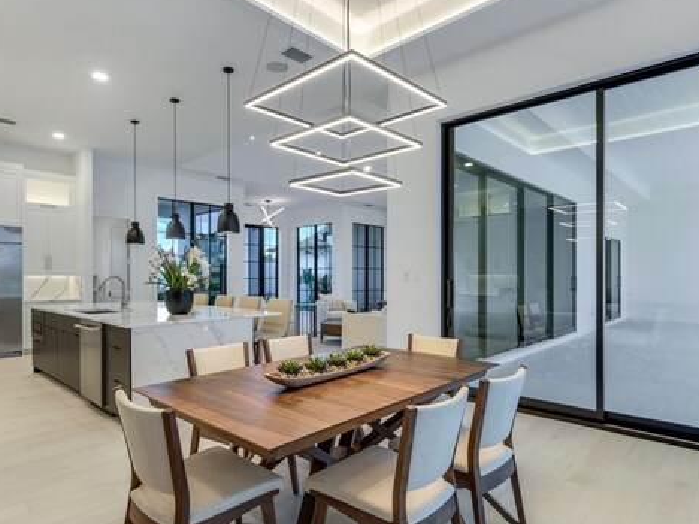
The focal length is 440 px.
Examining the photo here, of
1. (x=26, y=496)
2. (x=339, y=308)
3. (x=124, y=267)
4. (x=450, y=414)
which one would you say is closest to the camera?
(x=450, y=414)

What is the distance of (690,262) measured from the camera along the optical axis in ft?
11.2

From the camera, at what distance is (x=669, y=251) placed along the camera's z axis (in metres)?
3.51

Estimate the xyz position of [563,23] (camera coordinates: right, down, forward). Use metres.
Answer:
(1.77, -1.97, 3.82)

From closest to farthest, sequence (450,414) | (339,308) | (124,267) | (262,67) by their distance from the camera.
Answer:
(450,414)
(262,67)
(124,267)
(339,308)

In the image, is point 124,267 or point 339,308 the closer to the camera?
point 124,267

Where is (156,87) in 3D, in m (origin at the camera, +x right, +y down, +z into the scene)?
(-2.15, -1.92, 4.81)

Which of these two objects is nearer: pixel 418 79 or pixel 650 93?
pixel 650 93

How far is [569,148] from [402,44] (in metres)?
1.77

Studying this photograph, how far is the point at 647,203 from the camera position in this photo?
362 centimetres

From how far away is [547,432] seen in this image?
353cm

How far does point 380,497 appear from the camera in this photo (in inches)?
62.4

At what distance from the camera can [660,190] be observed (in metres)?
3.57

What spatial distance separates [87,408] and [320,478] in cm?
327

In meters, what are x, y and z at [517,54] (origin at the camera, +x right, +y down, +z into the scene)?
(1.49, -1.85, 4.09)

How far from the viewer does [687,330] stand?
11.3 ft

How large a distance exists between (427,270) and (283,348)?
83.4 inches

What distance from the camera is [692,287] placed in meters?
3.42

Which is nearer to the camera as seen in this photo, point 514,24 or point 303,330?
point 514,24

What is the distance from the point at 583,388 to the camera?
12.6 feet

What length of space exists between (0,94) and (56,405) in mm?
3598

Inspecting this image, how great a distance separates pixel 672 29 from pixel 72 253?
8.04m

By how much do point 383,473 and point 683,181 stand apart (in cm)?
330
